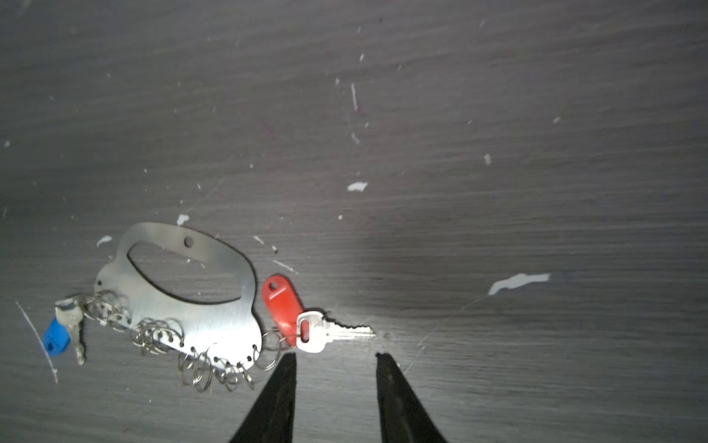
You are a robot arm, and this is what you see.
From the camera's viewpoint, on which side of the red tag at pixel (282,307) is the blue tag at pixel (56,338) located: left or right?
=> left
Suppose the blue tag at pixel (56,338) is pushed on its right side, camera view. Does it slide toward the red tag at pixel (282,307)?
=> no
